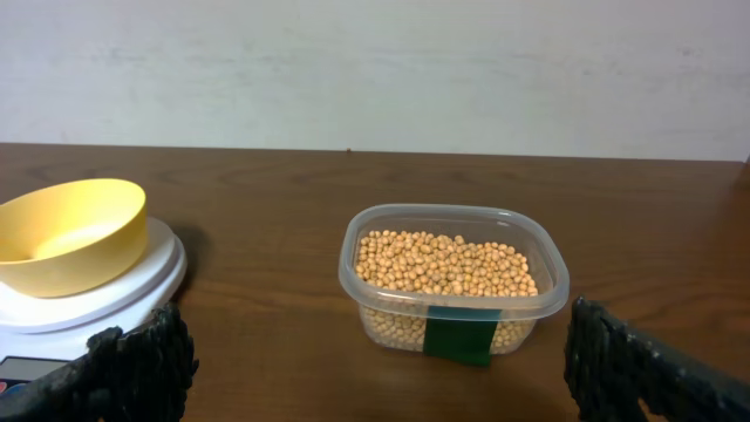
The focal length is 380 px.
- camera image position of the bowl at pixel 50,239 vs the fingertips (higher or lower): higher
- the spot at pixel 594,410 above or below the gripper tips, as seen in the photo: below
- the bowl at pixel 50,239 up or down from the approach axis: down
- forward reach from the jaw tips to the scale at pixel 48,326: 13.9cm
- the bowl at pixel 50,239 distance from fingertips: 36.4cm
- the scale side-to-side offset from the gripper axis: 23.4cm to the left
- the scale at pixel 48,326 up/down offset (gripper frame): 11.9cm down
